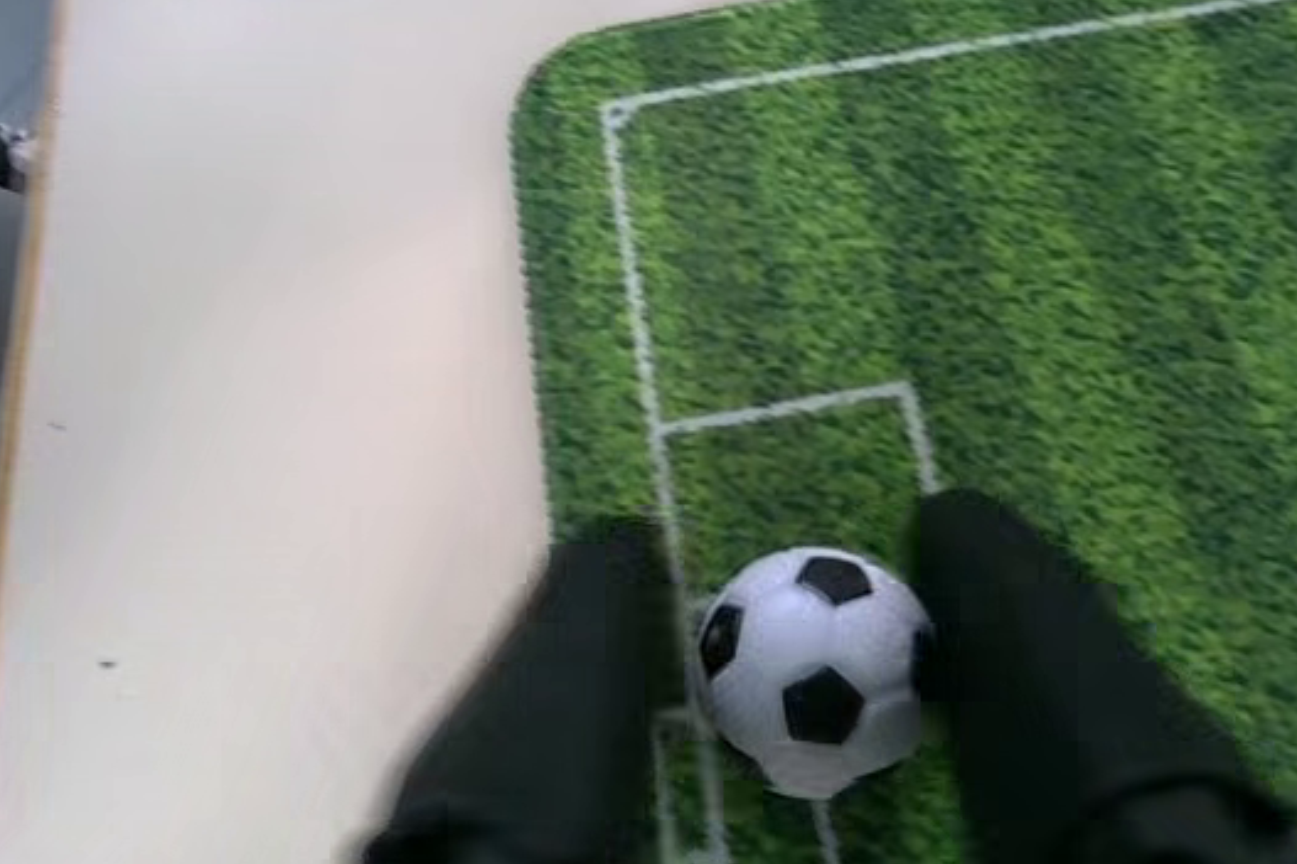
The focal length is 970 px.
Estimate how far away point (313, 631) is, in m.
0.10
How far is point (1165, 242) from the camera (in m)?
0.12
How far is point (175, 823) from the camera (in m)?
0.10
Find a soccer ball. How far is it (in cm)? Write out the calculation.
Pixel: (815, 636)
Endpoints: (731, 582), (909, 752)
Apparent span = sqrt((909 - 731)^2 + (752 - 582)^2) = 246 px
Real span: about 2.1 cm
Distance = focal length * real span / apparent span = 970 * 2.1 / 246 = 8.3 cm
